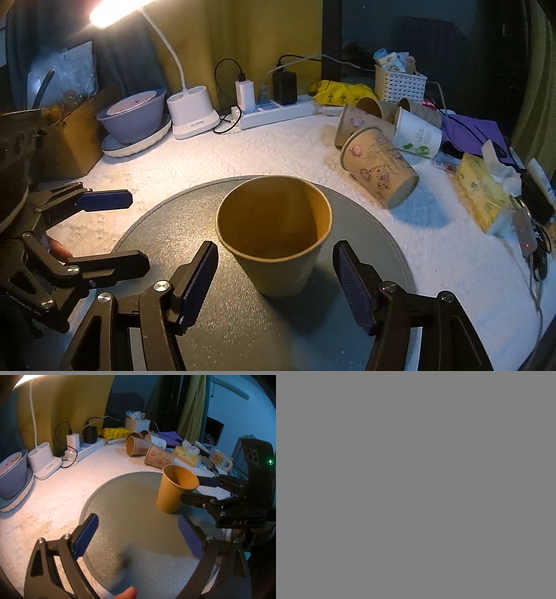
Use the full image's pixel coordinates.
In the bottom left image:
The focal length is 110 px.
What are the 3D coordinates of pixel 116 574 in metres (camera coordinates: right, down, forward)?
(-0.029, 0.121, 0.107)

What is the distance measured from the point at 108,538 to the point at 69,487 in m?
0.15

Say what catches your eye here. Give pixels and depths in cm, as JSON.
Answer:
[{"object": "cup", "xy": [174, 489], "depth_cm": 15.4}]

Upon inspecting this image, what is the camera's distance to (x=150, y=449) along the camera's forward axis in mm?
296

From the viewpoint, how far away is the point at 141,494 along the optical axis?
0.23m

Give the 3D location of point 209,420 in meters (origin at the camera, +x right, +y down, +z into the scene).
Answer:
(1.215, -1.102, 1.199)

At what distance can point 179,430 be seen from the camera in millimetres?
969

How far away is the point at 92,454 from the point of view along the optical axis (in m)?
0.35

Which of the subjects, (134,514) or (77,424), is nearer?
(134,514)

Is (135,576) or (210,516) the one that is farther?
(210,516)

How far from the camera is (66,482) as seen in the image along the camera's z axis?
0.735 feet

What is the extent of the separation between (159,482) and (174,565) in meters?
0.20

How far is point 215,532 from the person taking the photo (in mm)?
175

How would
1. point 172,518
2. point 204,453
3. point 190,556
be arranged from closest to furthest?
point 190,556 < point 172,518 < point 204,453

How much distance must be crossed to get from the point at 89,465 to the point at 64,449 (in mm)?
141

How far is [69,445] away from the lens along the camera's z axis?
0.29 metres

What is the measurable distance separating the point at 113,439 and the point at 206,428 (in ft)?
5.60

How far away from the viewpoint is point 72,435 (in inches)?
10.44
